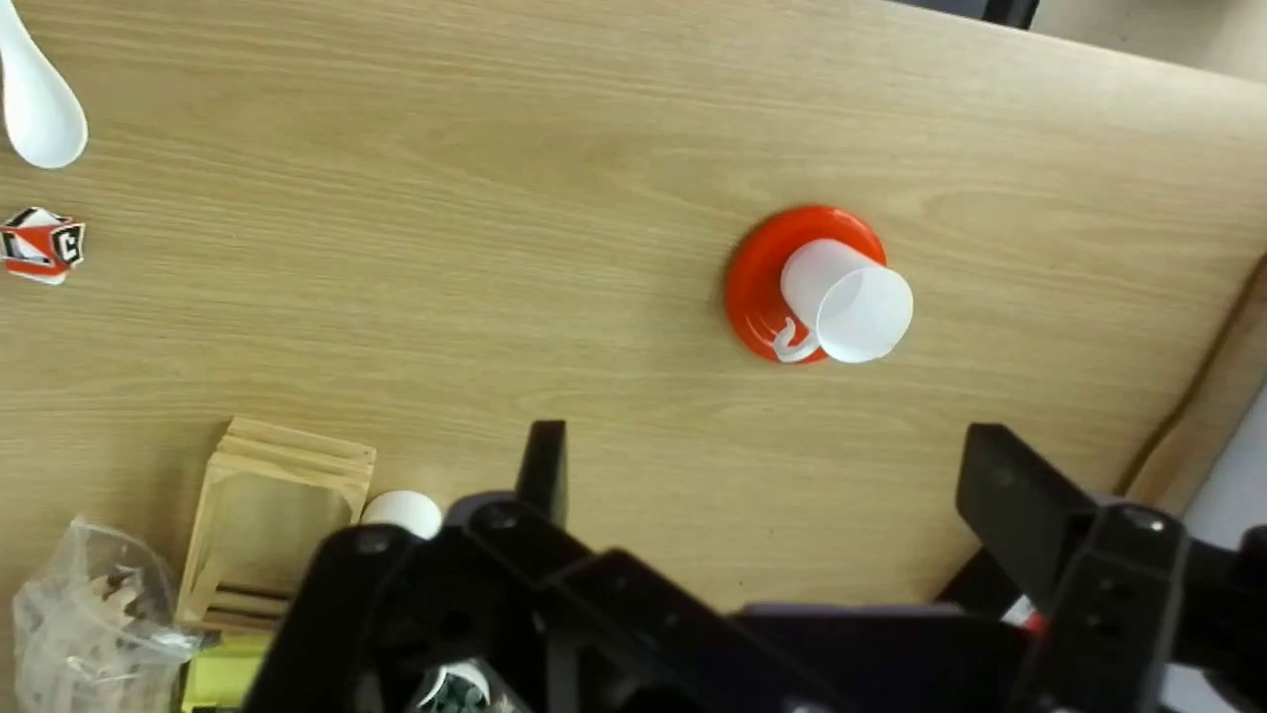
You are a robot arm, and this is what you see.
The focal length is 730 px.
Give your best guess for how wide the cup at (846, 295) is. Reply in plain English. I'd say 7.1 cm.
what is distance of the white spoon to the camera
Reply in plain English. 46.1 cm, roughly.
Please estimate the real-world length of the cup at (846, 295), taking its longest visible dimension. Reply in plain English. 10.3 cm, roughly.
